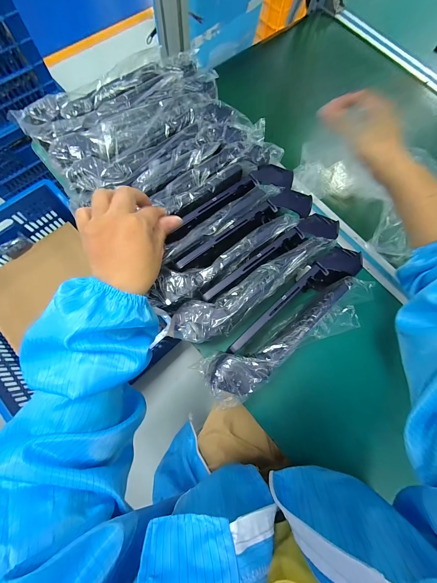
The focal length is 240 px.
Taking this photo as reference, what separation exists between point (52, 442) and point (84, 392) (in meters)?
0.051

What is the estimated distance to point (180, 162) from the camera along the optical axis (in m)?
0.348

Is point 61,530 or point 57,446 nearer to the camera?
point 61,530

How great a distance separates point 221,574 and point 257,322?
0.684ft

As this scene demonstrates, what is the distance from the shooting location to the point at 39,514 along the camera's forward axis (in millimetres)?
192

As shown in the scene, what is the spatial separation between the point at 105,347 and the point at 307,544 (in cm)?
21.4

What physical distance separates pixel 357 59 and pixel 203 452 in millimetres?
989

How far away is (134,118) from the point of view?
0.345 metres

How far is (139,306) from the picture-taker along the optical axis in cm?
23.8

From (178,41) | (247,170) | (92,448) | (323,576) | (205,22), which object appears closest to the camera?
(323,576)

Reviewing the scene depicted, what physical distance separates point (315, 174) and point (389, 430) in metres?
0.430

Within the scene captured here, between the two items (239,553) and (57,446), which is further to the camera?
(57,446)

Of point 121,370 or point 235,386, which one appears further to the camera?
point 235,386

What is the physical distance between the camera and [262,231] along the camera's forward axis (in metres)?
0.325

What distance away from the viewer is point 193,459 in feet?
1.508

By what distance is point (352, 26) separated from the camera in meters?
0.579

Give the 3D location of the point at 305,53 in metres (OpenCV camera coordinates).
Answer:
(0.239, -0.658, 0.671)

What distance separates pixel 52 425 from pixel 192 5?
0.680 meters

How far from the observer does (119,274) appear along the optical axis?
0.238m

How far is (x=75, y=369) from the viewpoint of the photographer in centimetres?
22.4

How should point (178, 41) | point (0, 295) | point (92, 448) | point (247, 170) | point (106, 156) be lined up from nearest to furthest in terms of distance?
point (92, 448) → point (106, 156) → point (247, 170) → point (178, 41) → point (0, 295)

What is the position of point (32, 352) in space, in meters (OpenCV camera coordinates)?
(-0.175, 0.058, 0.227)

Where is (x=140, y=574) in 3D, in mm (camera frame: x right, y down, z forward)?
(-51, 186, 160)
